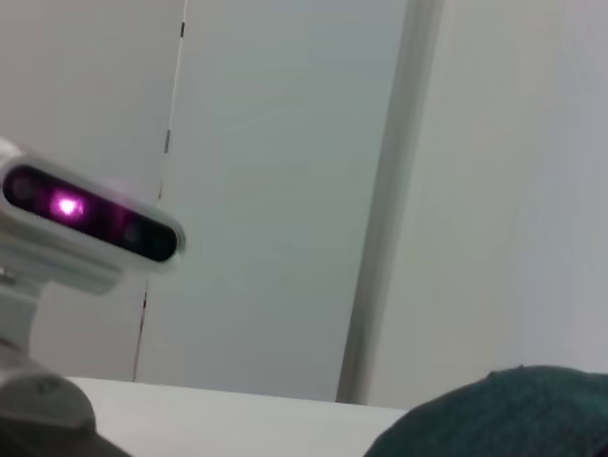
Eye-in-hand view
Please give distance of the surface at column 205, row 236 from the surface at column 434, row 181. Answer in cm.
I'd say 32.7 cm.

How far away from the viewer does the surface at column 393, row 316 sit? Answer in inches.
About 43.5 in.

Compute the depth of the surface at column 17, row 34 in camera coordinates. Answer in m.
Around 1.028 m.

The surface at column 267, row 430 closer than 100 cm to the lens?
Yes.

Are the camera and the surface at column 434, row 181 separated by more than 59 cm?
Yes.

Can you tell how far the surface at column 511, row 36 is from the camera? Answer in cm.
I'd estimate 87.3 cm.

